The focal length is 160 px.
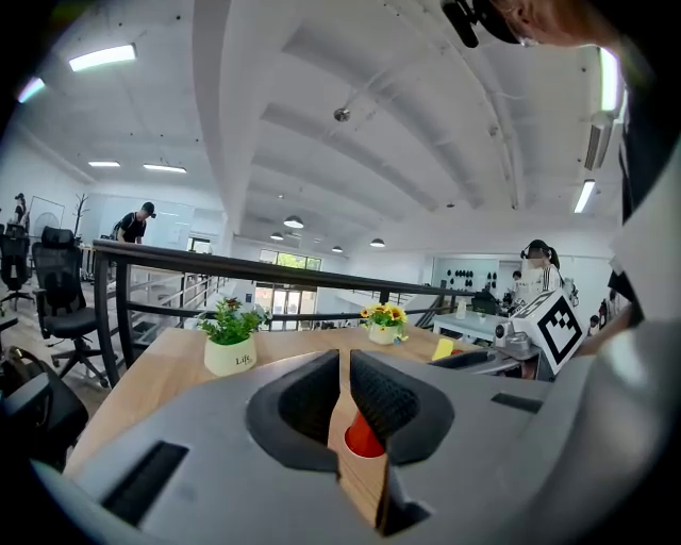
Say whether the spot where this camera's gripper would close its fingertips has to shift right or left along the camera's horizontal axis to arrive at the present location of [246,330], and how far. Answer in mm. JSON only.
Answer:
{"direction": "left", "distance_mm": 237}

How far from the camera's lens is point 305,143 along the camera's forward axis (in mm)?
2779

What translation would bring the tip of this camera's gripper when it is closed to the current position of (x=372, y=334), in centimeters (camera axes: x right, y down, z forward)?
(11.0, 20.4, 52.8)

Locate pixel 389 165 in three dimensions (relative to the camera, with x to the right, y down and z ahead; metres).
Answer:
(1.078, -2.552, 3.330)

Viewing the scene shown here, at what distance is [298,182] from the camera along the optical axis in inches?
157.41

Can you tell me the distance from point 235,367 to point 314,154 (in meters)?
4.058

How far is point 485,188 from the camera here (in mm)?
3022

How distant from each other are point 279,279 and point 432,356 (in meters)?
0.700

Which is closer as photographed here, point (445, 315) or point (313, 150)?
point (445, 315)

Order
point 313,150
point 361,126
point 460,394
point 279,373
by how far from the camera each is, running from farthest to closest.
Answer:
1. point 313,150
2. point 361,126
3. point 279,373
4. point 460,394

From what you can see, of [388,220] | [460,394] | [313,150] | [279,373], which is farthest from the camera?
[388,220]

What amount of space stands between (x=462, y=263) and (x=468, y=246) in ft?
4.266

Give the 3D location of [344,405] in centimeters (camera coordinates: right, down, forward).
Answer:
(-0.1, 26.7, 27.1)

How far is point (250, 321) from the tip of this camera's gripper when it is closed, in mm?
330

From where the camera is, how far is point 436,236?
4.949 meters

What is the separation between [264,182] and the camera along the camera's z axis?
152.72 inches

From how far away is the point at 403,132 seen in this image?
2252 millimetres

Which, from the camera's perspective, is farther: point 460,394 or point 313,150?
point 313,150

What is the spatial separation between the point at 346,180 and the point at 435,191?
253.1cm

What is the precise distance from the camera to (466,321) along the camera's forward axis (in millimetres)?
1170

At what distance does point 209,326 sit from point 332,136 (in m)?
3.737

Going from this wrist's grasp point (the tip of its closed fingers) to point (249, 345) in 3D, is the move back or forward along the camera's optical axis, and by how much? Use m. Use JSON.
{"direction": "forward", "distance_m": 0.222}

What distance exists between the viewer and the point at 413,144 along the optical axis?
248.5 cm

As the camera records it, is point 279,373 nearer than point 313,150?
Yes

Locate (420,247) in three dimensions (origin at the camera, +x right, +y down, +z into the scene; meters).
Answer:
(2.712, -0.905, 5.372)

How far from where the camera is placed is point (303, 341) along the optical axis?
21.48 inches

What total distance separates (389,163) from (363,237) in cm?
366.1
